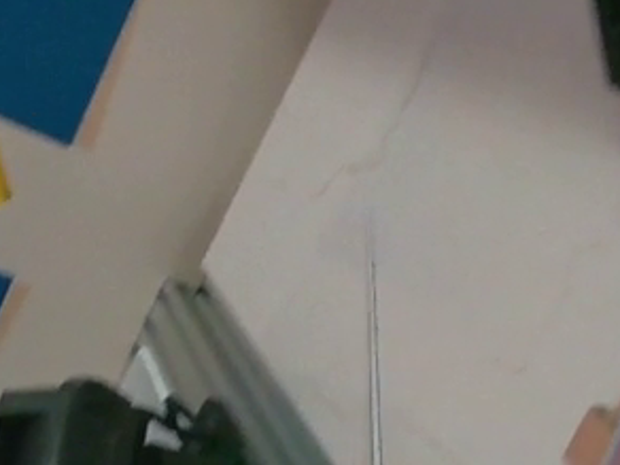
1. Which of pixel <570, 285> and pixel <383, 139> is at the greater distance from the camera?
Pixel <383, 139>
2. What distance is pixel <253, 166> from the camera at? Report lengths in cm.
71.7 cm
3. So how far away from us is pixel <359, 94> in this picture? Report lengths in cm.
59.3 cm
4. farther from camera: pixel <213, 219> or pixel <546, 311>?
Pixel <213, 219>
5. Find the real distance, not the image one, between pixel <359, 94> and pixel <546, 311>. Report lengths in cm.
28.1 cm
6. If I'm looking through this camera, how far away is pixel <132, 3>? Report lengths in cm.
70.9 cm
